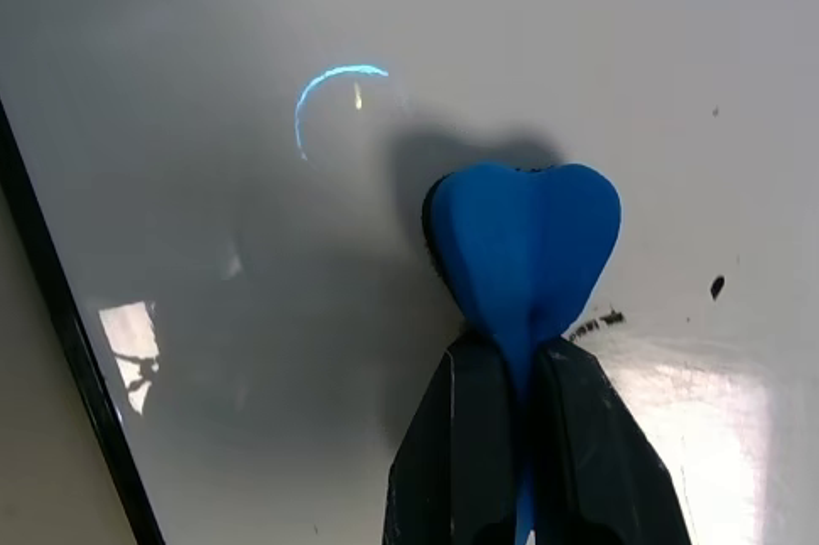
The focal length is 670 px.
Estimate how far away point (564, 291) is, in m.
0.118
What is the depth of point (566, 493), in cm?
8.2
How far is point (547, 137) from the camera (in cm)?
13.6
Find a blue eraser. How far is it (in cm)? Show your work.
Position in the image: (520, 240)
Endpoints: (459, 304), (619, 200)
Size in the image = √((619 - 459)² + (304 - 200)²) = 191 px
Physical size ≈ 3.5 cm
Distance = focal length × physical size / size in the image = 670 × 3.5 / 191 = 12.3 cm
